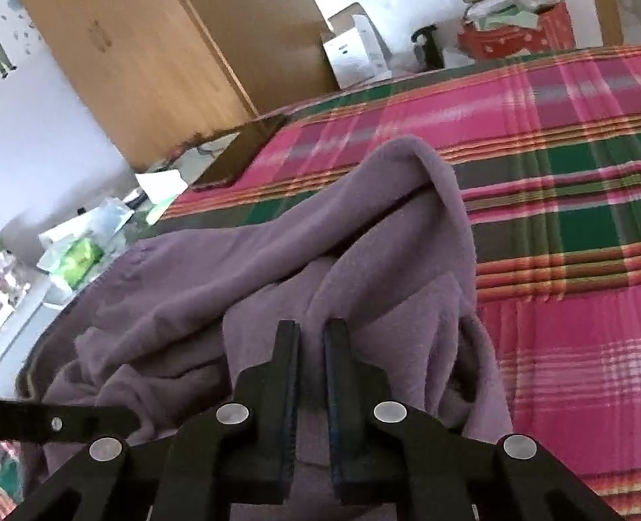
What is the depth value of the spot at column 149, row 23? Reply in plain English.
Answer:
The z-distance from the camera to the spot at column 149, row 23 is 38.1 in.
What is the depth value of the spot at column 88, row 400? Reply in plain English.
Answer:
The z-distance from the camera to the spot at column 88, row 400 is 10.7 in.
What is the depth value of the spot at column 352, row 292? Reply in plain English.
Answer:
The z-distance from the camera to the spot at column 352, row 292 is 5.0 in.
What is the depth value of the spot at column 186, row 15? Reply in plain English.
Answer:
The z-distance from the camera to the spot at column 186, row 15 is 35.7 in.
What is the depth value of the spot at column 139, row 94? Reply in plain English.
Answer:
The z-distance from the camera to the spot at column 139, row 94 is 48.6 in.
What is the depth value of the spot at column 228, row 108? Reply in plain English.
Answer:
The z-distance from the camera to the spot at column 228, row 108 is 44.0 in.
